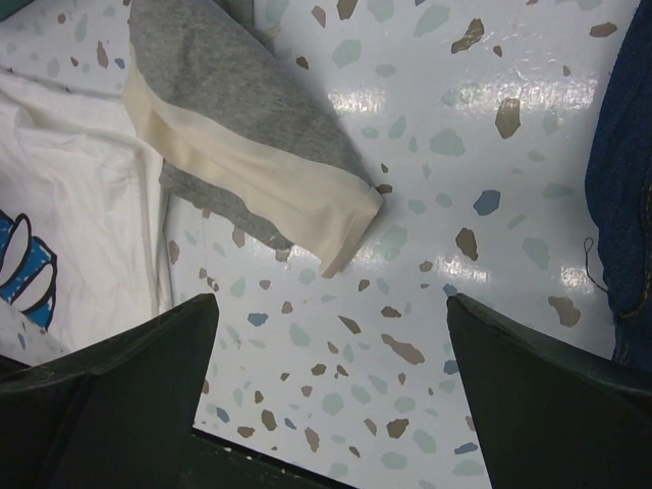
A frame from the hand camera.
Question: Determine how far the end effector tips are from the cloth at (252, 152).
A: 137 mm
B: 295 mm
C: 94 mm
D: 201 mm
Answer: A: 137 mm

Question: How far are the fingers' ends from the grey fabric at (202, 63)?
A: 166 mm
B: 82 mm
Answer: A: 166 mm

